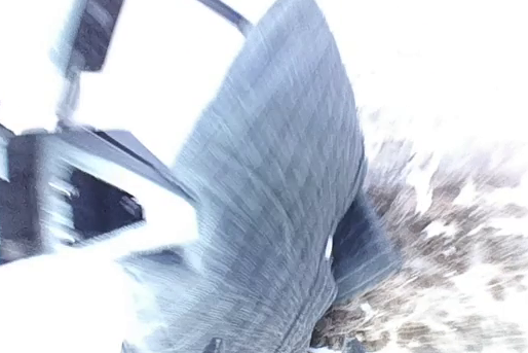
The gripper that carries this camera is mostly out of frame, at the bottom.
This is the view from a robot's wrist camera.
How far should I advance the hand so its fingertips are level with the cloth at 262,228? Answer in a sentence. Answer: Along where the gripper points, the separation between its tips and the cloth at 262,228 is 7.9 cm.
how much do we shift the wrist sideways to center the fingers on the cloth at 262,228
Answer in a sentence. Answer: The arm's lateral step to align the jaws with the cloth at 262,228 is 1.0 cm left.
